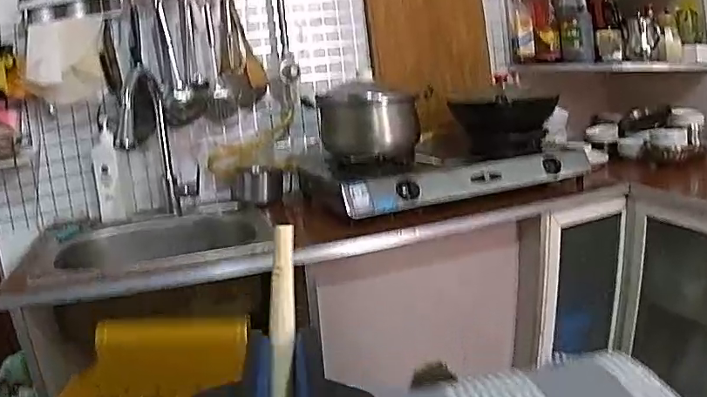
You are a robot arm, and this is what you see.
Side to side, the width of the pot @ (365, 121) is about 0.8 feet.
The pot @ (365, 121) is at a depth of 4.0 feet.
